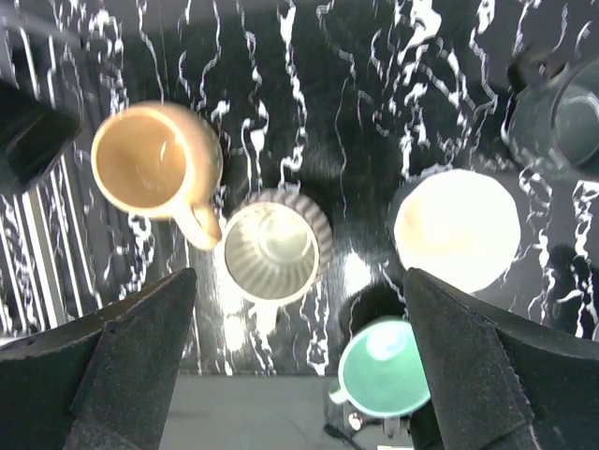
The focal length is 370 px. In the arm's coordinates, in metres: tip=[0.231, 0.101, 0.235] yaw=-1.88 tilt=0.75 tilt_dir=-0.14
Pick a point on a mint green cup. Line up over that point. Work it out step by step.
Mint green cup: pixel (381, 372)
Spot straight below the gripper: (336, 217)
Error right in the picture ≈ 0.048 m
Error up in the picture ≈ -0.158 m
Picture right, in the arm's axes = (cos(yaw), sin(yaw)) = (cos(-1.88), sin(-1.88)) = (-0.304, -0.953)
Picture up, in the arm's axes = (-sin(yaw), cos(yaw)) = (0.953, -0.304)
Move = error right · picture right + error up · picture up = 0.048 · (-0.304, -0.953) + (-0.158) · (0.953, -0.304) = (-0.165, 0.002) m
Target = tip + move = (0.231, 0.101) + (-0.165, 0.002) = (0.066, 0.103) m
Distance to move = √((-0.165)² + 0.002²) = 0.165 m
Lined up already (within 0.02 m)? 0.165 ≥ 0.02, so no
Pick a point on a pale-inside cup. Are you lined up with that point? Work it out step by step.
Pale-inside cup: pixel (140, 152)
Spot straight below the gripper: (336, 217)
Error right in the picture ≈ -0.175 m
Error up in the picture ≈ 0.064 m
Picture right, in the arm's axes = (cos(yaw), sin(yaw)) = (cos(-1.88), sin(-1.88)) = (-0.304, -0.953)
Picture up, in the arm's axes = (-sin(yaw), cos(yaw)) = (0.953, -0.304)
Move = error right · picture right + error up · picture up = -0.175 · (-0.304, -0.953) + 0.064 · (0.953, -0.304) = (0.114, 0.147) m
Target = tip + move = (0.231, 0.101) + (0.114, 0.147) = (0.345, 0.248) m
Distance to move = √(0.114² + 0.147²) = 0.186 m
Lined up (within 0.02 m)? 0.186 ≥ 0.02, so no
